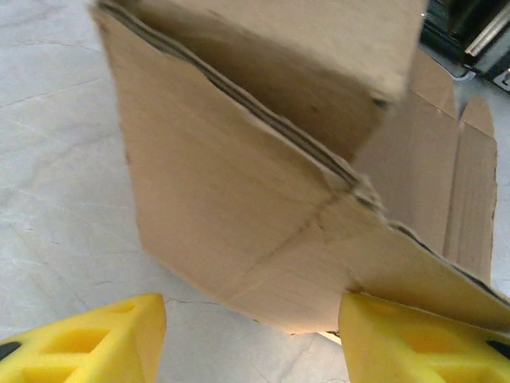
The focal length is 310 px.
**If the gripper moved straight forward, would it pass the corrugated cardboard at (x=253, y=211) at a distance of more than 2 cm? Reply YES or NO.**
YES

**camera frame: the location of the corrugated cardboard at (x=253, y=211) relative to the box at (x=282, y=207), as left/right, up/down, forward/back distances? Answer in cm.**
0.7 cm left / 0.1 cm down / 0.9 cm forward

